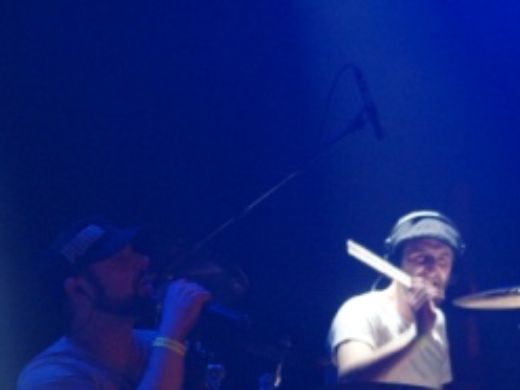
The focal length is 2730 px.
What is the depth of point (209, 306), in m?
5.875
